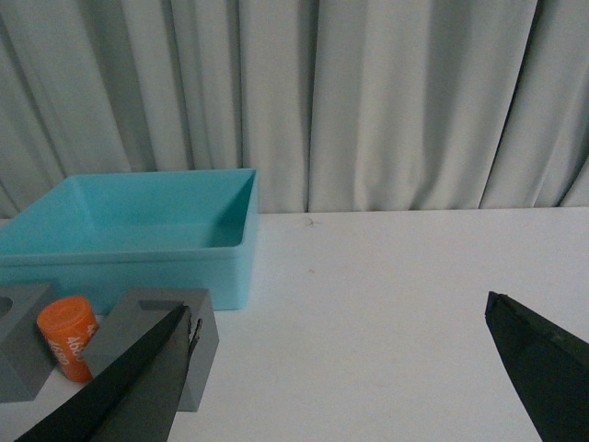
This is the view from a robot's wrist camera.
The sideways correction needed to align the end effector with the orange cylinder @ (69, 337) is 22.9 cm to the left.
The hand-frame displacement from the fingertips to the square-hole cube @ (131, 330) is 16.2 cm to the left, 18.6 cm down and 17.0 cm forward.
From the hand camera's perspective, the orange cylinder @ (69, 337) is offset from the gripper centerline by 20.2 cm down.
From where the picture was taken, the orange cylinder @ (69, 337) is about 35.4 cm away.
